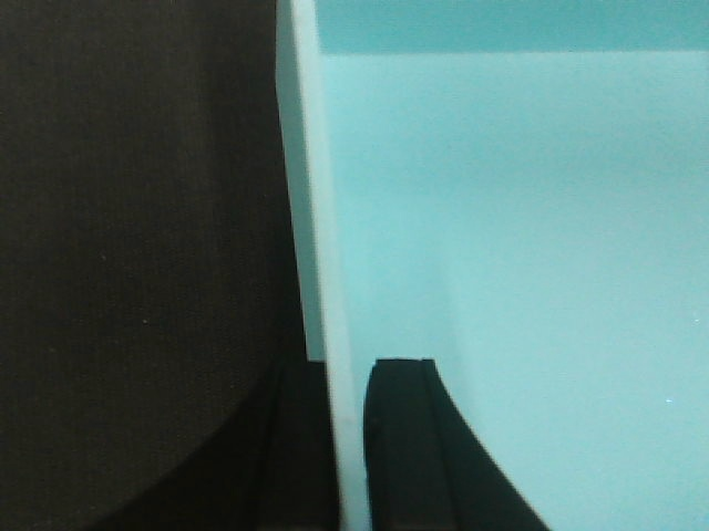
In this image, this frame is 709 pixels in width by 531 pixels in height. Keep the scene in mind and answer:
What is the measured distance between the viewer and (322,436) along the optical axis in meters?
0.08

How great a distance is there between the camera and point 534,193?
0.21 meters

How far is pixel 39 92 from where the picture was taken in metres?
0.24

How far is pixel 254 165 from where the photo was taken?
0.25 meters

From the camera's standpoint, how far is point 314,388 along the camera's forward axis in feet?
0.31

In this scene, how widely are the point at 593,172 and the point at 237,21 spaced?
0.559 feet

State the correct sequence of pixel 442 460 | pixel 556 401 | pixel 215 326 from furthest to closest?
pixel 215 326 > pixel 556 401 > pixel 442 460

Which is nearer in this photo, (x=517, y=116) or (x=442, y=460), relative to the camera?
(x=442, y=460)

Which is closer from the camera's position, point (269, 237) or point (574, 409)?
point (574, 409)

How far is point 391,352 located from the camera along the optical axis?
202mm

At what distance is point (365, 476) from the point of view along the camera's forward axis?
82 mm

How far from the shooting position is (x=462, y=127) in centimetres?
21.4

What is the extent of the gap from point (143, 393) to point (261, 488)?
0.17 meters

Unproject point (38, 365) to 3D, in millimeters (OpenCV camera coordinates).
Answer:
(-121, 49, 222)

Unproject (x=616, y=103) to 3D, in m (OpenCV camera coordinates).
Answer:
(0.112, -0.057, 0.225)

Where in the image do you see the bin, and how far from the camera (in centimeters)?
(499,221), 20.9 centimeters

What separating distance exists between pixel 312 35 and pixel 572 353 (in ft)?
0.50

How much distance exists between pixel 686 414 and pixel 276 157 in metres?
0.19
